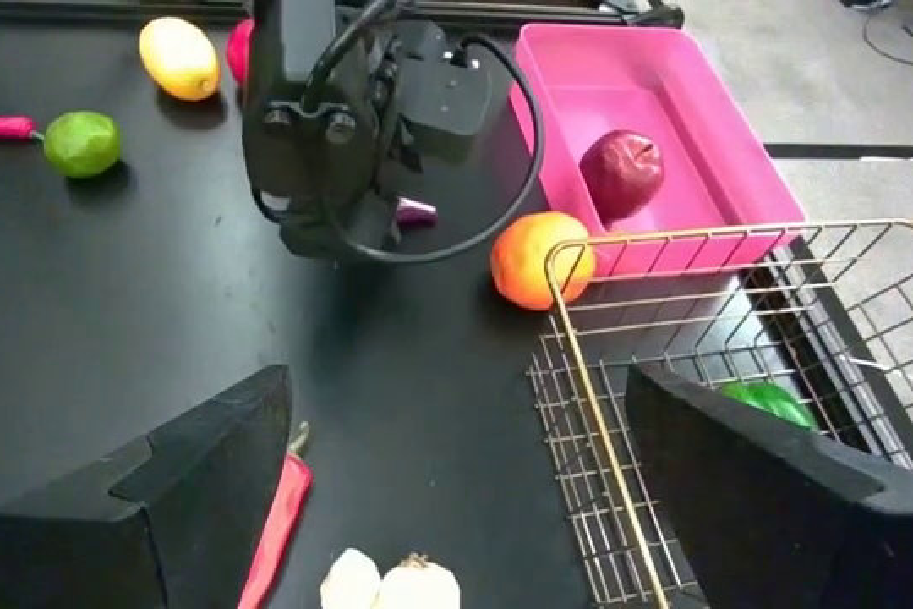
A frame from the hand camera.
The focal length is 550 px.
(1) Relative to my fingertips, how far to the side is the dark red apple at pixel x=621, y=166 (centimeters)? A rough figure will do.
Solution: Right by 14 cm.
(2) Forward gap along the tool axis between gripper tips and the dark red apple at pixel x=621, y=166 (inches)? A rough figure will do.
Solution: ~13 in.
